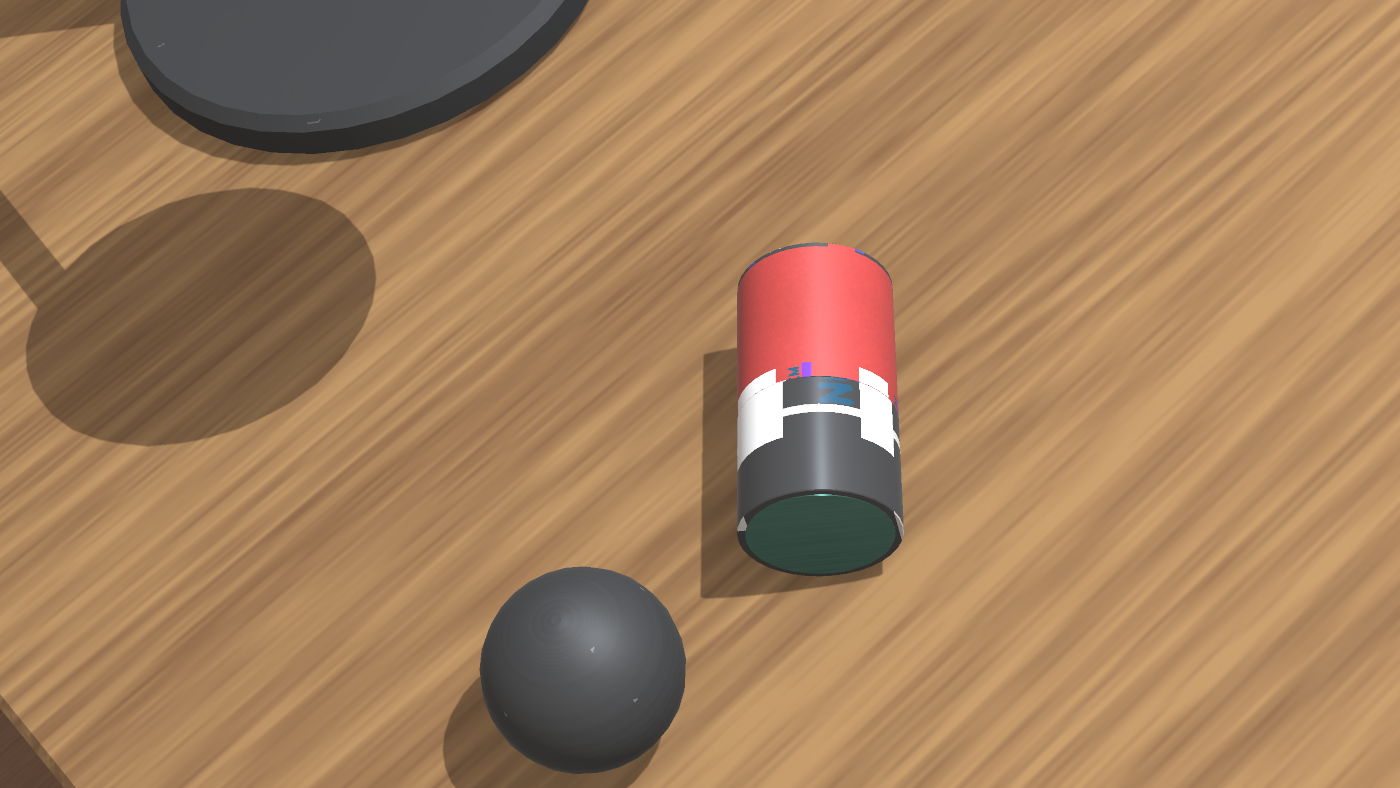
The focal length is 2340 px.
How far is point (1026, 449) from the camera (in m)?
0.482
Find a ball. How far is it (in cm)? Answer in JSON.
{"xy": [582, 670], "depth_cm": 43.2}
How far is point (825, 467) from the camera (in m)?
0.451
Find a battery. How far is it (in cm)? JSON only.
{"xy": [817, 412], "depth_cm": 45.8}
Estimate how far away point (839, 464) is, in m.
0.452
